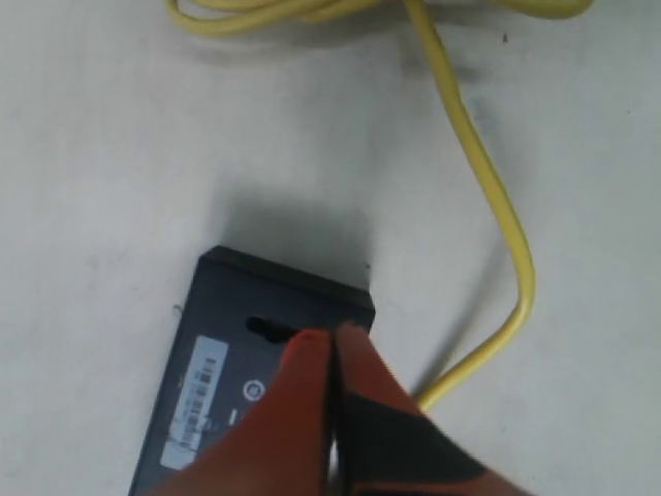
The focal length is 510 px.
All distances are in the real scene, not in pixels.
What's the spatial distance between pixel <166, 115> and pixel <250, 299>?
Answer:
64 millimetres.
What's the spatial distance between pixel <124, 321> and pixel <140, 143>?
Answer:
57 millimetres.
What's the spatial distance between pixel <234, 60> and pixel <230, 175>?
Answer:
35 millimetres.
